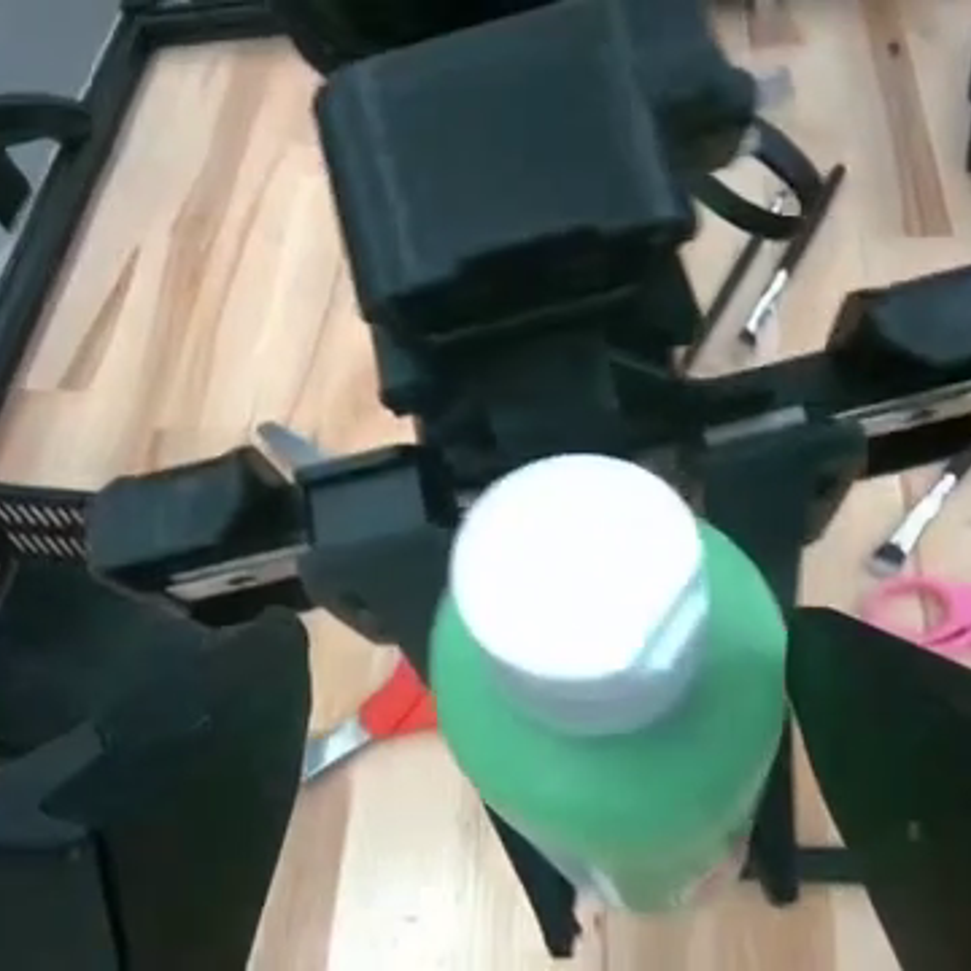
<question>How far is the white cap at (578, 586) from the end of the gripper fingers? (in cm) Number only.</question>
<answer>2</answer>
